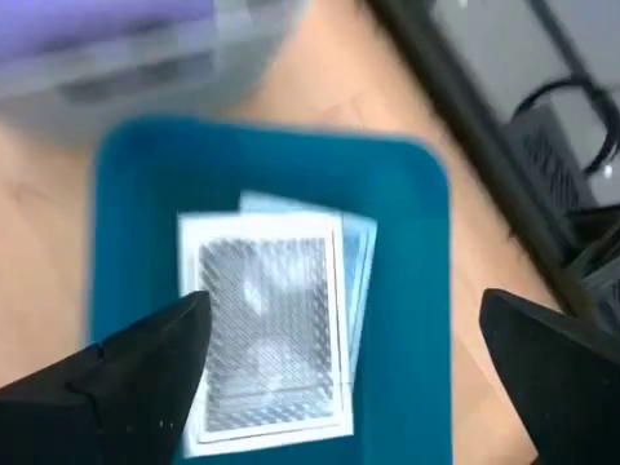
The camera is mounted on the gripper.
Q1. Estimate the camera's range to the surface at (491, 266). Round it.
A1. 23 cm.

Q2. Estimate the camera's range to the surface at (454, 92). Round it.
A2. 22 cm.

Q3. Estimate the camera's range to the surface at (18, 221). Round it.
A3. 18 cm.

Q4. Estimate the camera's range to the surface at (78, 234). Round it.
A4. 19 cm.

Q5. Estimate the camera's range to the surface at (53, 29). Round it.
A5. 12 cm.

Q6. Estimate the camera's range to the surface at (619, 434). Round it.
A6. 6 cm.

